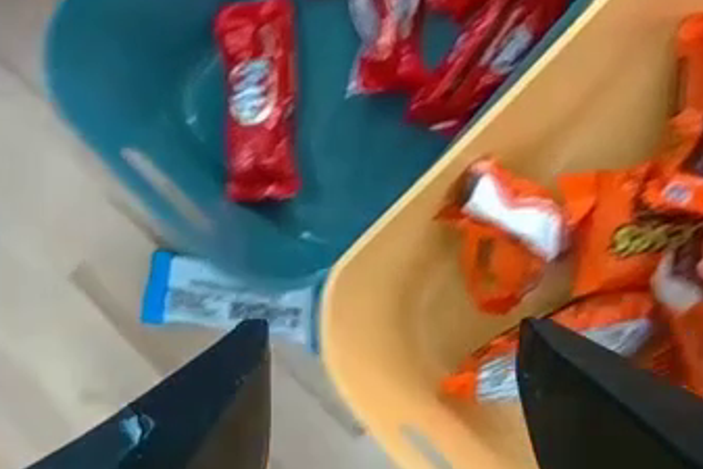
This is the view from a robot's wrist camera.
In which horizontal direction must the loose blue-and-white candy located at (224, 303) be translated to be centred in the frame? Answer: right
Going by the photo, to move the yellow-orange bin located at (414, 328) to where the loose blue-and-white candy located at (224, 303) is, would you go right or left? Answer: left
